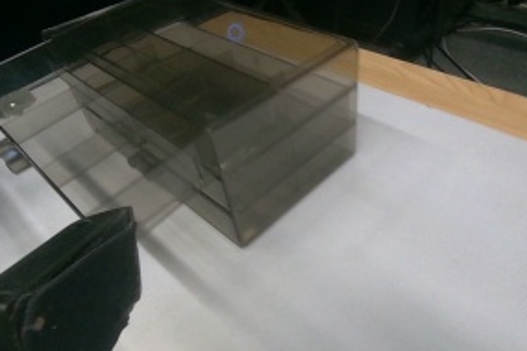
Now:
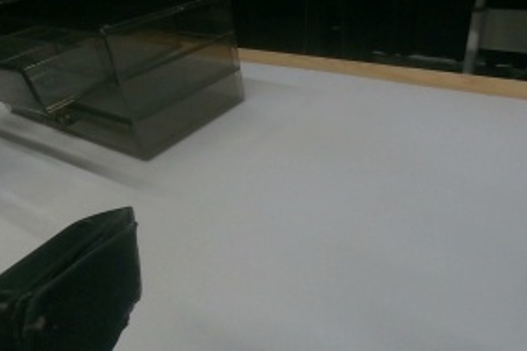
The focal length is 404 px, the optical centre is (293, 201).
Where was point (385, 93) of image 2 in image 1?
out of view
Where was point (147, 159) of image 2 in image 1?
[243, 245]
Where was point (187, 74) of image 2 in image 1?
[297, 148]
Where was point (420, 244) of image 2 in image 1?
out of view
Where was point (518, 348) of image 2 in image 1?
out of view
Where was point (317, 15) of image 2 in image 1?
out of view
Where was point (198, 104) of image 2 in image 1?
[304, 174]
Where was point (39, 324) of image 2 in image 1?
on the gripper
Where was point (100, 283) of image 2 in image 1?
on the gripper
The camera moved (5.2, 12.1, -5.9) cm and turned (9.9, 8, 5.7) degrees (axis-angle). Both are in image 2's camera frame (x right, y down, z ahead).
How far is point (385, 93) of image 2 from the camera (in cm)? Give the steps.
In image 1: out of view, so can't triangulate
Estimated depth ≈ 40.3 cm
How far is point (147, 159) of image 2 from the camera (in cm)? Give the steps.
In image 1: (243, 245)
Lens distortion: small
With the camera's turn undone = (243, 245) rotated by (-9.9, -8, -5.7) degrees = (190, 328)
Parallax in y = 328 - 159 = 169 px
Pixels from centre = 328 - 201 = 127 px
Depth = (focal length × move down - pixels from centre × move ahead) / parallax = (404 × 12.1 - 127 × (-5.9)) / 169 = (4888.4 - (-749.3)) / 169 = 5637.7 / 169 = 33.4 cm
